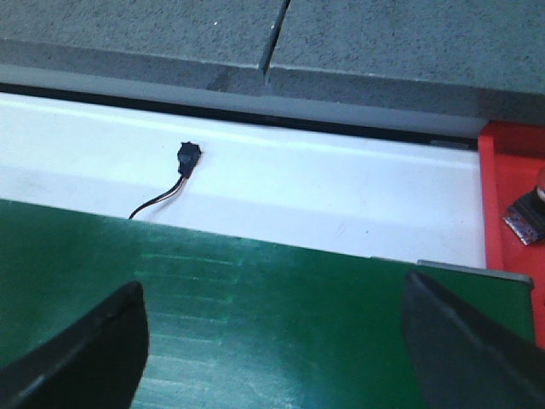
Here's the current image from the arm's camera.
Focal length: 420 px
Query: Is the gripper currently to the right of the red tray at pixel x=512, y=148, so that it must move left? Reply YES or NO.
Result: NO
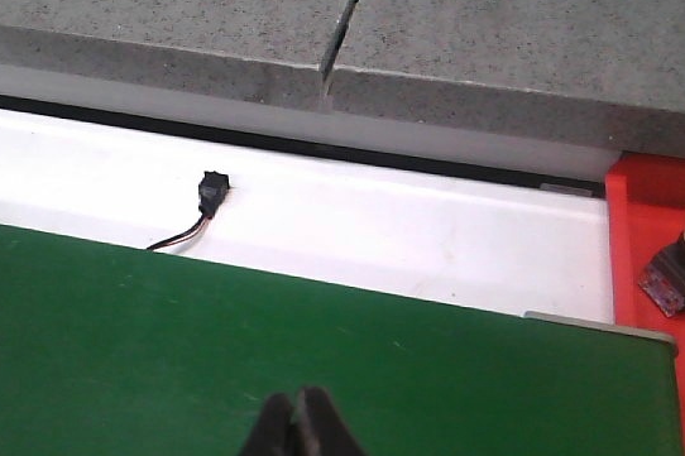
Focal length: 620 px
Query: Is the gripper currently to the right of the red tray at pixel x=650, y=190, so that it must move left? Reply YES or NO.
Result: NO
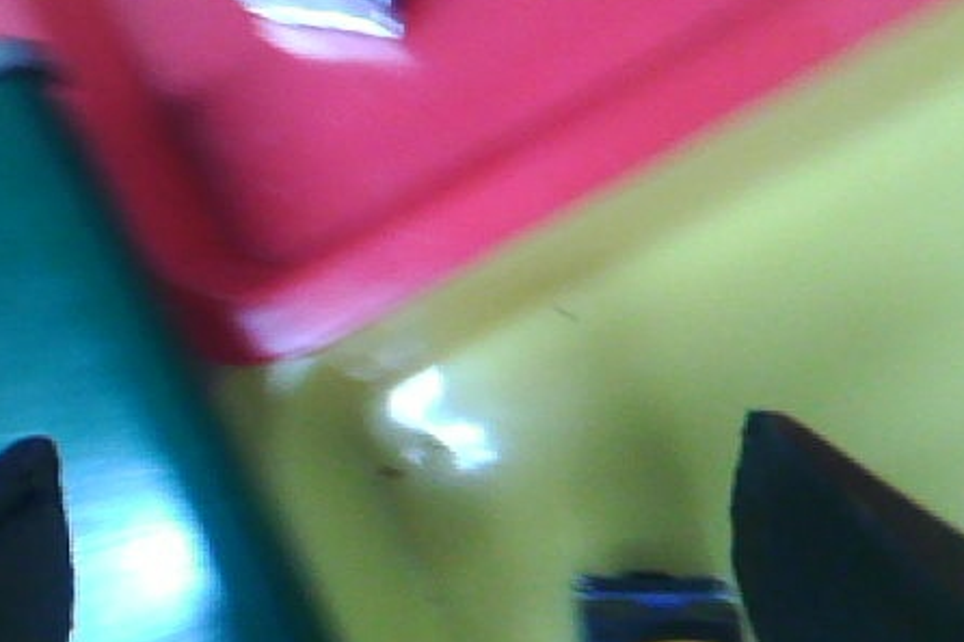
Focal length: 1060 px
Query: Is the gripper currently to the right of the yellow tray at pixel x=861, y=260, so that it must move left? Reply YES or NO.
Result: NO
